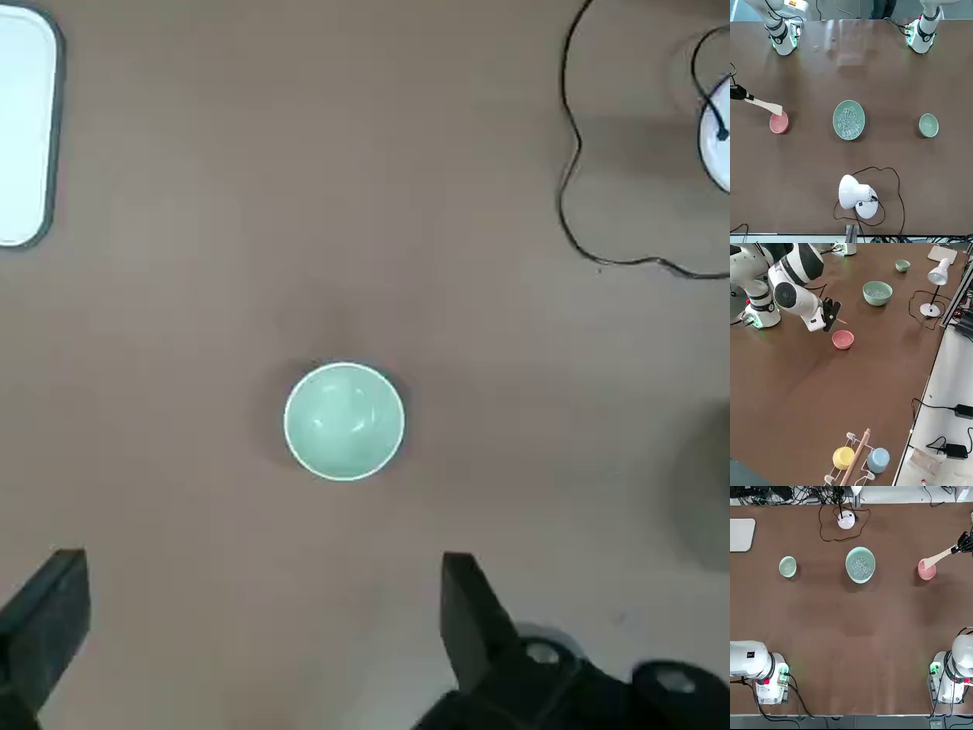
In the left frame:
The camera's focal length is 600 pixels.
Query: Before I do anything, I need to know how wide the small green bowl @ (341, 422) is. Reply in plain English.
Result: 12.3 centimetres wide.
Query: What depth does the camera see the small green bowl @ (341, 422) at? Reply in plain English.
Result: It's 64.5 centimetres away.
